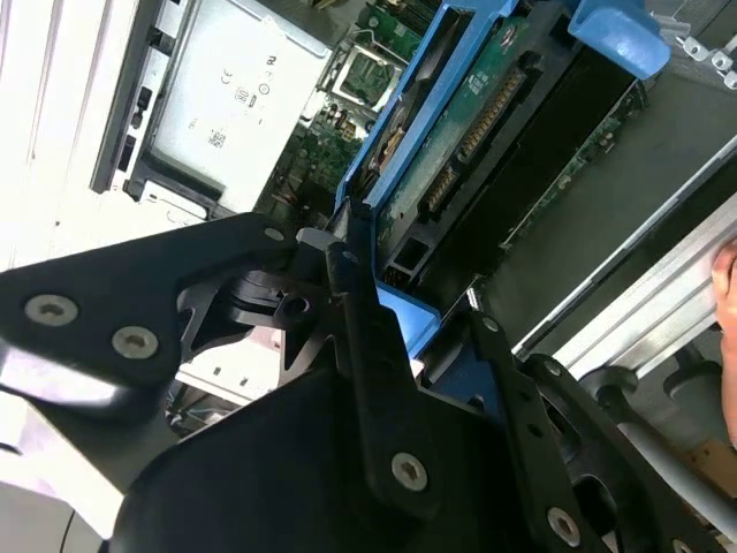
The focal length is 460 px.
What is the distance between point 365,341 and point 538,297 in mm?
330

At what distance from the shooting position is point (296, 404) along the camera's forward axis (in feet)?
0.245

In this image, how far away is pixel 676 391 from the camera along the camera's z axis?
68.2 centimetres

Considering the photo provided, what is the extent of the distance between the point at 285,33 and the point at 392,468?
0.858ft

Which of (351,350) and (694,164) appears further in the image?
(694,164)

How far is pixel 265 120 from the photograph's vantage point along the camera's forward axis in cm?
28.7

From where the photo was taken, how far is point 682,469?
0.523 m

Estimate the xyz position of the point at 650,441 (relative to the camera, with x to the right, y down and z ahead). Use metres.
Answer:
(0.343, 0.203, 0.547)

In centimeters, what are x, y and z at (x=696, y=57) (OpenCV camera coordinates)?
(18.9, -12.5, 25.9)

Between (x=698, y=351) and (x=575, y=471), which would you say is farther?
(x=698, y=351)

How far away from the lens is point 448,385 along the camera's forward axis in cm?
11.7

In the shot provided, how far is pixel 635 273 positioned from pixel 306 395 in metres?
0.315

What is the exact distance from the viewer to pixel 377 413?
2.78 inches

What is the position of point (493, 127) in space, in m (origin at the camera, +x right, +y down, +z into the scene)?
(0.031, -0.036, 0.113)

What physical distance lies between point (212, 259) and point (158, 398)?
0.032 m

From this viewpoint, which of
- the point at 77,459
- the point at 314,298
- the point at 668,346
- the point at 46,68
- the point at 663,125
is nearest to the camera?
the point at 77,459

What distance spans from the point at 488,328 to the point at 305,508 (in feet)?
0.249

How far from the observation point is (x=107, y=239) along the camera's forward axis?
52.9 cm

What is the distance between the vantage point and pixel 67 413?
0.063 m

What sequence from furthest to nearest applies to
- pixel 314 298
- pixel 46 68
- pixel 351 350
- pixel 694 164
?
pixel 46 68 > pixel 694 164 > pixel 314 298 > pixel 351 350

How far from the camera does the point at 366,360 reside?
8.0cm

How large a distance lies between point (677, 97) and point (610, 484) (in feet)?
1.226

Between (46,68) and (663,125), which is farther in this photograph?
(46,68)
